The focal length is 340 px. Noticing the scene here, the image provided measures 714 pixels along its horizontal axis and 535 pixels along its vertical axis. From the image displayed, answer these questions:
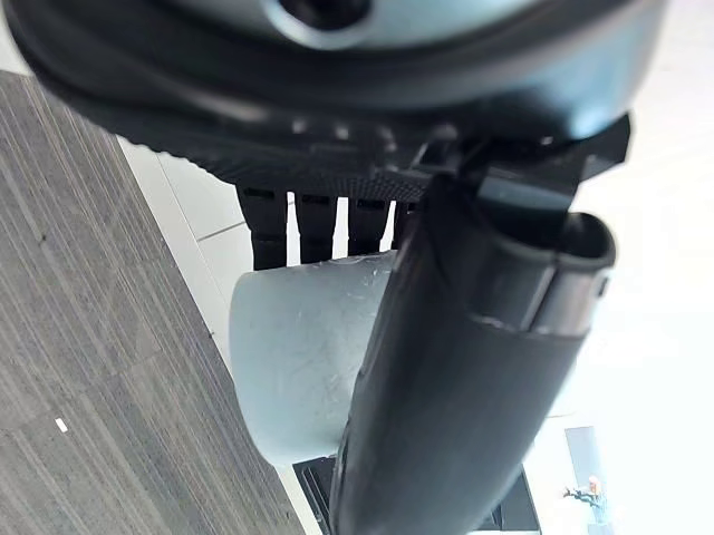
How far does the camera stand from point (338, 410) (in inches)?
3.86

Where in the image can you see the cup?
[302, 369]

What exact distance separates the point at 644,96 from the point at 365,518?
94.1cm

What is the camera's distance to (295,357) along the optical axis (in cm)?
10.0

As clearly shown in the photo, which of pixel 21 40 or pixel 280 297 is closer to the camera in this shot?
pixel 21 40

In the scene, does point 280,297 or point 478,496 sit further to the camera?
point 280,297

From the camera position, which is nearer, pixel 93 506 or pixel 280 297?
pixel 280 297

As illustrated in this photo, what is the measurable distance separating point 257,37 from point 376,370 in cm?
5.3

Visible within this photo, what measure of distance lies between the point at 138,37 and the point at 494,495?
0.288 ft

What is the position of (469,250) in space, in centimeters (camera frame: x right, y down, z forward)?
(1.3, -0.4, 4.6)

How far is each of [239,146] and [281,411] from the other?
77 mm

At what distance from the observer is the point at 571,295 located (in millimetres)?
45

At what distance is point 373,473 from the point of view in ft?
0.211

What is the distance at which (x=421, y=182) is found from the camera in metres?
0.068

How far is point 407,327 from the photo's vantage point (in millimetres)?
54

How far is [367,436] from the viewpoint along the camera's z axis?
64 millimetres

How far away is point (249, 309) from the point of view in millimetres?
109

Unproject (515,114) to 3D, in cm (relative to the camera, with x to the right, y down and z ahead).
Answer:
(2.0, -2.3, 4.7)
